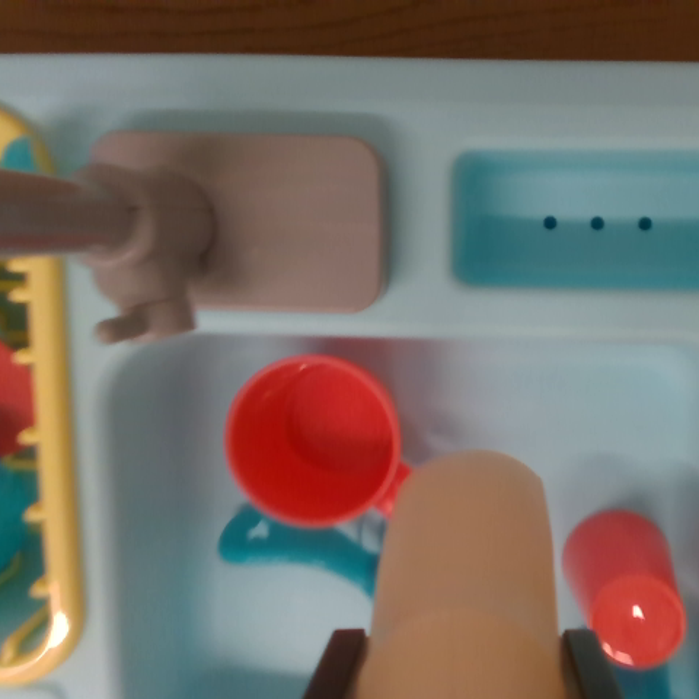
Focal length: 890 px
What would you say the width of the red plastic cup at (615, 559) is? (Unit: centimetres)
3 centimetres
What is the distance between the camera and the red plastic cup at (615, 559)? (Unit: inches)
12 inches
